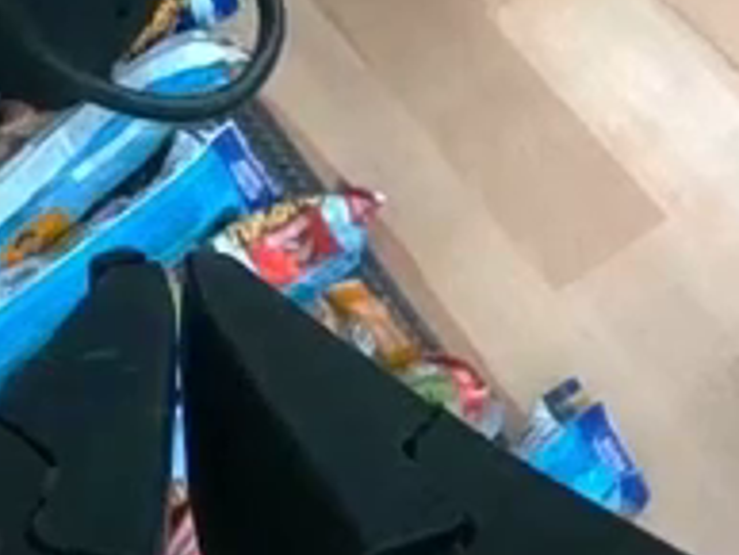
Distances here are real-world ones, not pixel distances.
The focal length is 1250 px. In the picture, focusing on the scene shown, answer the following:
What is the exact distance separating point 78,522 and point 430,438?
22 mm

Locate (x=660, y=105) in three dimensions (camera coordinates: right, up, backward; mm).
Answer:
(92, 58, -436)

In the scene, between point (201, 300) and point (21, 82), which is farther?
point (21, 82)

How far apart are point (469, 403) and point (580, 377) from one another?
0.043 metres

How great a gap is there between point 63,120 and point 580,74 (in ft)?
0.570

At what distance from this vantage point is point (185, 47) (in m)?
0.413

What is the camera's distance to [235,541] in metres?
0.089

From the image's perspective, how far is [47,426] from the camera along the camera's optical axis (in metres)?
0.072

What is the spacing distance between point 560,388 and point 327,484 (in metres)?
0.333

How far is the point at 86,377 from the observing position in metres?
0.079

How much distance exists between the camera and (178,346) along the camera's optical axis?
9.2cm

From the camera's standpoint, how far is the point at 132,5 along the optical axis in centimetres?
32.9

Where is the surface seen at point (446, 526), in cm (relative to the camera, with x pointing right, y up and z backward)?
(0.3, -1.2, -6.7)

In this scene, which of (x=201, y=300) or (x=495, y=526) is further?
(x=201, y=300)

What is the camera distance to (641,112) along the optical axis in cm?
43.5

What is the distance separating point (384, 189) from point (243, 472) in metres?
0.344

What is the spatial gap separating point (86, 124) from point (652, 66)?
189mm

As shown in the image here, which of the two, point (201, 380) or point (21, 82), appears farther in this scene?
point (21, 82)

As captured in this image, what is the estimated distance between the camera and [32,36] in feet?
0.991

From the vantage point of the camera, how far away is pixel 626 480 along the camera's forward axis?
397 mm

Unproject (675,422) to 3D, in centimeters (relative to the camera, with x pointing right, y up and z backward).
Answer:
(8.7, -4.1, -41.1)

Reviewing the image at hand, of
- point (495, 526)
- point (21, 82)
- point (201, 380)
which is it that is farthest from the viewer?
point (21, 82)

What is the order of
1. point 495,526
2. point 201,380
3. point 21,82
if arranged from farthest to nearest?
1. point 21,82
2. point 201,380
3. point 495,526
